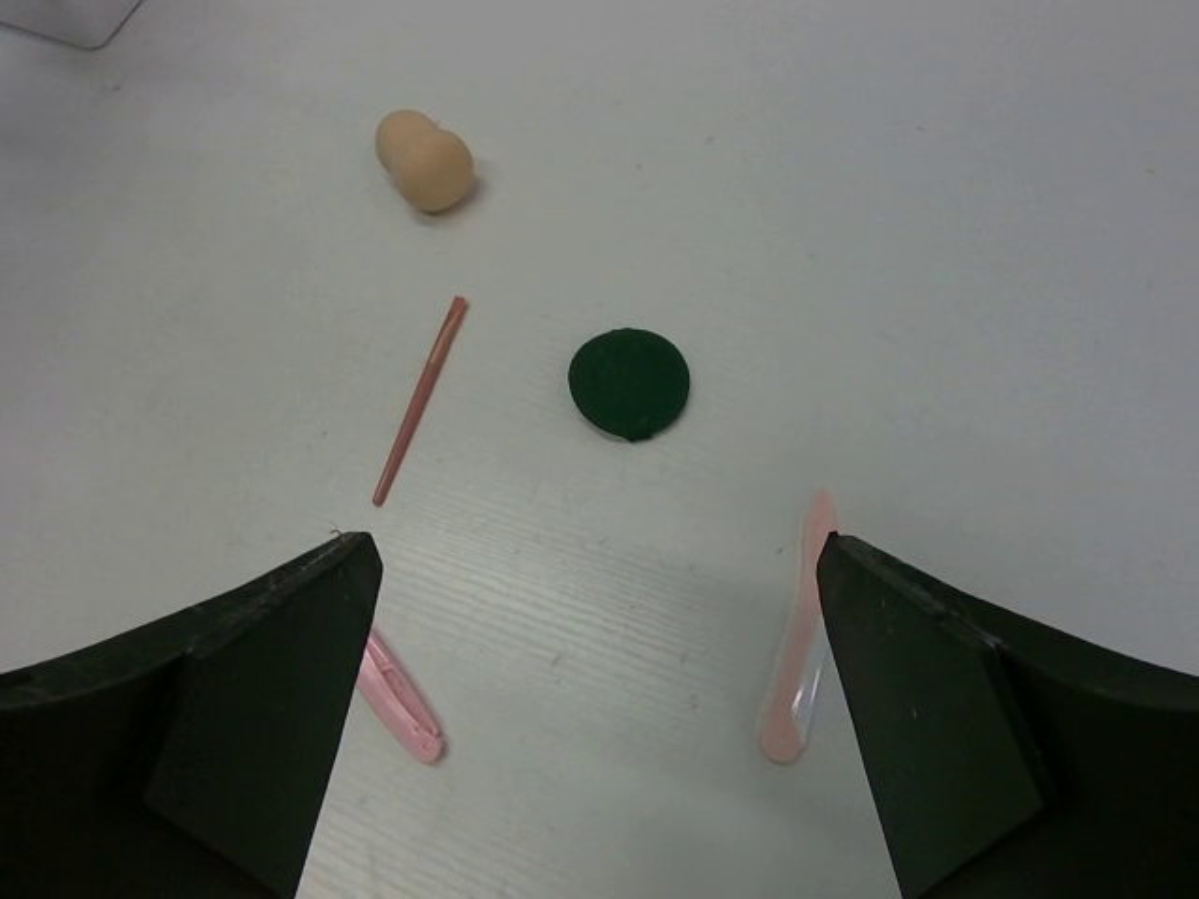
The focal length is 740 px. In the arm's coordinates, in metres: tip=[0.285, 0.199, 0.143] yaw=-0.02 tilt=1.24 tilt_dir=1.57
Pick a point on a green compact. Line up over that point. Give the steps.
Green compact: at (630, 384)
Where the gripper would land: (618, 643)
Gap right in the picture ≈ 0.007 m
Gap up in the picture ≈ 0.106 m
Picture right, in the arm's axes = (cos(yaw), sin(yaw)) = (cos(-0.02), sin(-0.02)) = (1.000, -0.020)
Picture up, in the arm's axes = (-sin(yaw), cos(yaw)) = (0.020, 1.000)
Move = gap right · picture right + gap up · picture up = 0.007 · (1.000, -0.020) + 0.106 · (0.020, 1.000) = (0.009, 0.106) m
Target = tip + move = (0.285, 0.199) + (0.009, 0.106) = (0.294, 0.305) m
Distance to move = √(0.009² + 0.106²) = 0.106 m
Lined up before moving (within 0.02 m)? 0.106 ≥ 0.02, so no
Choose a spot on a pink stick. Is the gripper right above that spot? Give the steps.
Pink stick: at (799, 637)
Where the gripper would land: (618, 643)
Gap right in the picture ≈ 0.068 m
Gap up in the picture ≈ 0.001 m
Picture right, in the arm's axes = (cos(yaw), sin(yaw)) = (cos(-0.02), sin(-0.02)) = (1.000, -0.020)
Picture up, in the arm's axes = (-sin(yaw), cos(yaw)) = (0.020, 1.000)
Move = gap right · picture right + gap up · picture up = 0.068 · (1.000, -0.020) + 0.001 · (0.020, 1.000) = (0.068, 0.000) m
Target = tip + move = (0.285, 0.199) + (0.068, 0.000) = (0.353, 0.199) m
Distance to move = √(0.068² + 0.000²) = 0.068 m
Lined up (within 0.02 m)? 0.068 ≥ 0.02, so no
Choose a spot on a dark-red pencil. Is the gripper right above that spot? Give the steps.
Dark-red pencil: at (418, 399)
Where the gripper would land: (618, 643)
Gap right in the picture ≈ -0.086 m
Gap up in the picture ≈ 0.103 m
Picture right, in the arm's axes = (cos(yaw), sin(yaw)) = (cos(-0.02), sin(-0.02)) = (1.000, -0.020)
Picture up, in the arm's axes = (-sin(yaw), cos(yaw)) = (0.020, 1.000)
Move = gap right · picture right + gap up · picture up = -0.086 · (1.000, -0.020) + 0.103 · (0.020, 1.000) = (-0.084, 0.105) m
Target = tip + move = (0.285, 0.199) + (-0.084, 0.105) = (0.201, 0.304) m
Distance to move = √((-0.084)² + 0.105²) = 0.134 m
Lined up (within 0.02 m)? 0.134 ≥ 0.02, so no
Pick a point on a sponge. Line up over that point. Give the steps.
Sponge: at (424, 162)
Where the gripper would land: (618, 643)
Gap right in the picture ≈ -0.085 m
Gap up in the picture ≈ 0.210 m
Picture right, in the arm's axes = (cos(yaw), sin(yaw)) = (cos(-0.02), sin(-0.02)) = (1.000, -0.020)
Picture up, in the arm's axes = (-sin(yaw), cos(yaw)) = (0.020, 1.000)
Move = gap right · picture right + gap up · picture up = -0.085 · (1.000, -0.020) + 0.210 · (0.020, 1.000) = (-0.081, 0.212) m
Target = tip + move = (0.285, 0.199) + (-0.081, 0.212) = (0.204, 0.411) m
Distance to move = √((-0.081)² + 0.212²) = 0.227 m
Lined up before moving (within 0.02 m)? 0.227 ≥ 0.02, so no
